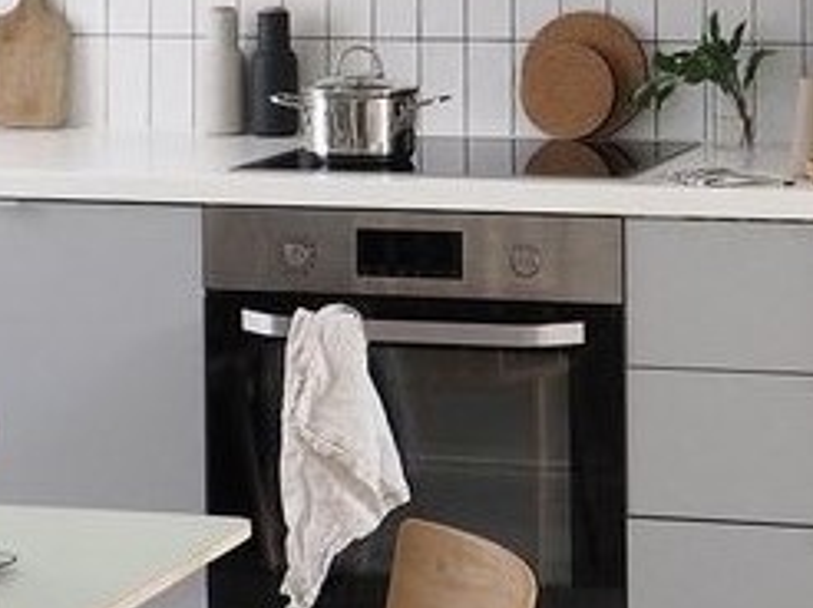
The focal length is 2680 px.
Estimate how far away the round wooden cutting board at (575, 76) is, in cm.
410.9
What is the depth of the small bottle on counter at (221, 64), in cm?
424.2
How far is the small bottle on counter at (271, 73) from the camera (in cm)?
422.7
